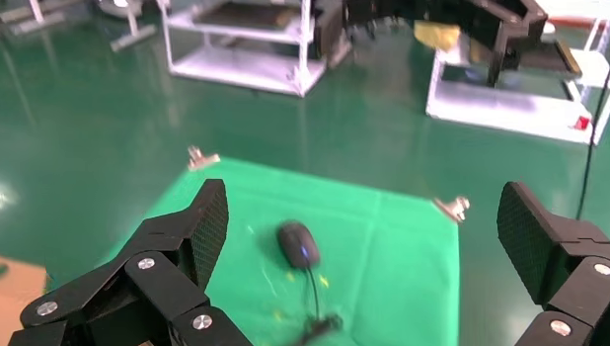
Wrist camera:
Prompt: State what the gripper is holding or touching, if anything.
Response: Nothing.

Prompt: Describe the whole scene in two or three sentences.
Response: A wired computer mouse rests on a bright green sheet held by metal clips at its far corners, with black gripper fingers at the left and right edges of the view. Beyond it is a shiny dark green floor with white-framed racks or stands. Part of another black mechanical device reaches in at the top right.

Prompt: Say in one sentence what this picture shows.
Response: A dark computer mouse with a cable lies on a green surface between the black jaws of a gripper.

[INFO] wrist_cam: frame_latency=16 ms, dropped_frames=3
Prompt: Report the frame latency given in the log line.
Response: The frame latency is 16 ms.

Prompt: what is distance of the surface at [318, 315] to the camera
In centimetres, please.
Response: 63.1 centimeters

